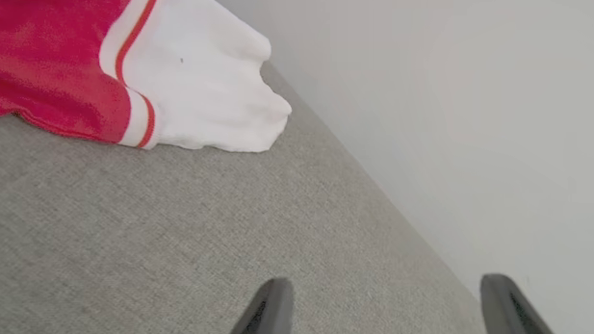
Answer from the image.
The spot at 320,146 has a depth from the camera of 37.3 centimetres.
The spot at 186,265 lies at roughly 22.5 centimetres from the camera.
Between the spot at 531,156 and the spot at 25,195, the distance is 53.5 centimetres.
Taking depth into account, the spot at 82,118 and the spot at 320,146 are 18.5 centimetres apart.
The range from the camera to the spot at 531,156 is 55.8 centimetres.
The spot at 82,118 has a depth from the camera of 22.3 centimetres.
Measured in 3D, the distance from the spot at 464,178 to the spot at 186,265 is 45.6 centimetres.
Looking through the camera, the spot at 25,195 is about 20.0 centimetres away.
